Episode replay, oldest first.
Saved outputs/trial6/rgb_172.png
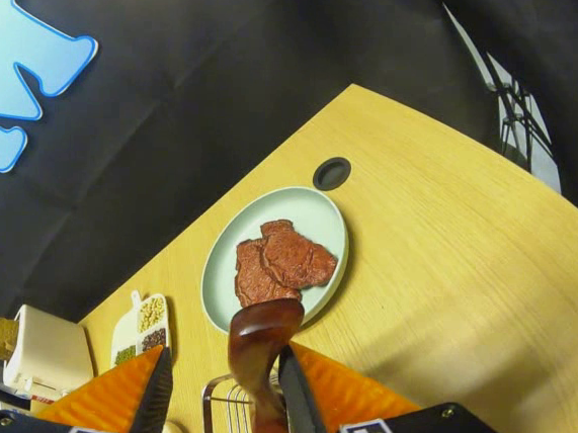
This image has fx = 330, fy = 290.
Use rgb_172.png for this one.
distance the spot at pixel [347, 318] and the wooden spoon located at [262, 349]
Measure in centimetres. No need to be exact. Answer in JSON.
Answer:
{"answer_cm": 19}
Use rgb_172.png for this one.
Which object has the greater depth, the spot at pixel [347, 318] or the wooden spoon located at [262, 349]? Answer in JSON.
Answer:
{"answer": "spot at pixel [347, 318]"}
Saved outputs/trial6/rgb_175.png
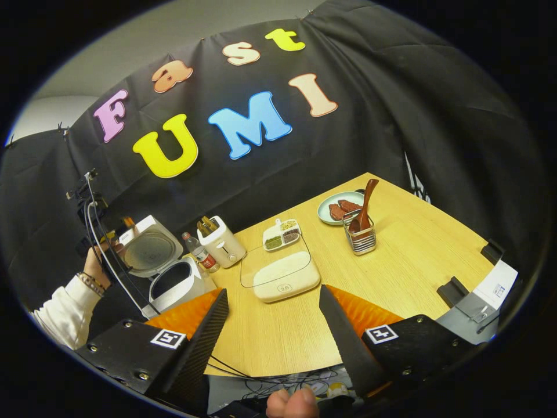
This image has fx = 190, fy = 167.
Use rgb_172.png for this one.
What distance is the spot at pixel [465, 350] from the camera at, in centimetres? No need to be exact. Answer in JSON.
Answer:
{"answer_cm": 20}
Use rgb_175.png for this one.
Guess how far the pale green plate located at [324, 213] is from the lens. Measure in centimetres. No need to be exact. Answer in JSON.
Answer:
{"answer_cm": 74}
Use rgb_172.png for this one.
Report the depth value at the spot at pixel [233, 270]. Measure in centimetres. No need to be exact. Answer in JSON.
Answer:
{"answer_cm": 41}
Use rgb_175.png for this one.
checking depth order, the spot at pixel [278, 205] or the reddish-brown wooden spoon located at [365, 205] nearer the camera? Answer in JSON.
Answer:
{"answer": "reddish-brown wooden spoon located at [365, 205]"}
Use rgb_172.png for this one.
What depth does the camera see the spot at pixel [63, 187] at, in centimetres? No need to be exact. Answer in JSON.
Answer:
{"answer_cm": 53}
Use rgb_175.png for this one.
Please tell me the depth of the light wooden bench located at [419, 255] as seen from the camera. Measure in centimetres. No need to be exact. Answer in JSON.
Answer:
{"answer_cm": 37}
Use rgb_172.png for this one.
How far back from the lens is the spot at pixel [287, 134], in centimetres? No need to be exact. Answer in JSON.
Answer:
{"answer_cm": 63}
